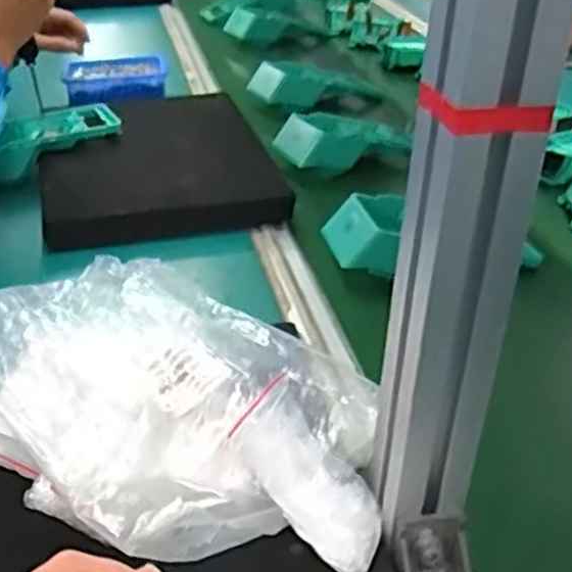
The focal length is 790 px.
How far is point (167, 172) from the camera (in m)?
0.894
